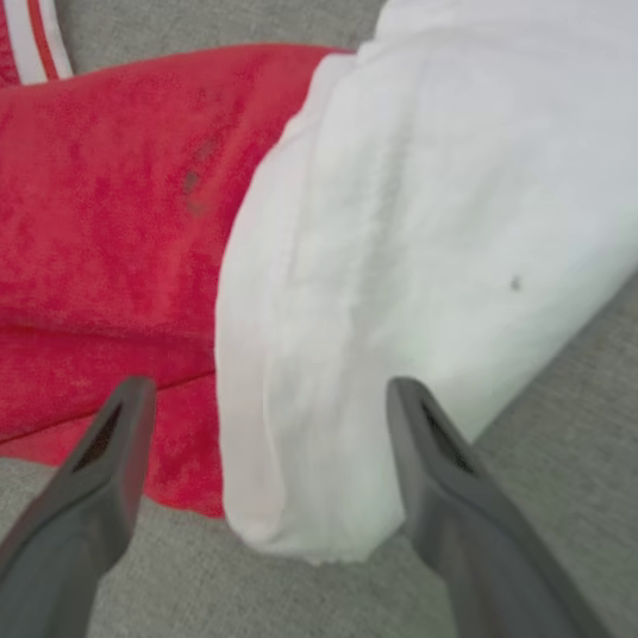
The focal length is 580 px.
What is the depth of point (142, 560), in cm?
15.6
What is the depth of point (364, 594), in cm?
14.3
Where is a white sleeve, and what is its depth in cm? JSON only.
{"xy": [477, 200], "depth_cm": 10.2}
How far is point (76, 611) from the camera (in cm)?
7.2
